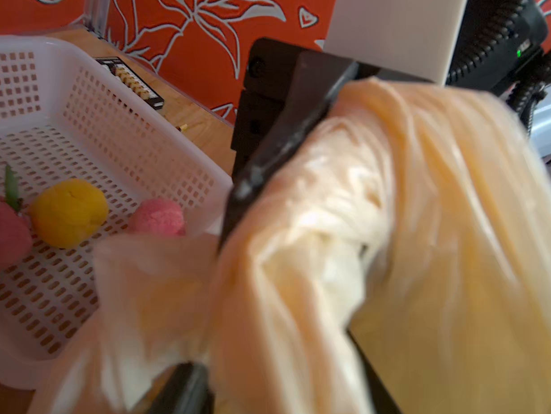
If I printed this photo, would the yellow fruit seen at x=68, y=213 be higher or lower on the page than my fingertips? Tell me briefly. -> The yellow fruit seen at x=68, y=213 is higher in the photo.
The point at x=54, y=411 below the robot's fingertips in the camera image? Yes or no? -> Yes.
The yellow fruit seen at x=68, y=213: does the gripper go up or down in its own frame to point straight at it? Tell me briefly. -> You'd move down.
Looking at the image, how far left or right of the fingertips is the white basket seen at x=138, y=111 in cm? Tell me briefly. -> 17.7 centimetres left.
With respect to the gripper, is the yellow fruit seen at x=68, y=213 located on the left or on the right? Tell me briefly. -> Easy: left.
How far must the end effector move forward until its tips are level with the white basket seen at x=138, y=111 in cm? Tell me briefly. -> Still 33.2 centimetres.
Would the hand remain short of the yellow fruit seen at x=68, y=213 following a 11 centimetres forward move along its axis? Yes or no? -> Yes
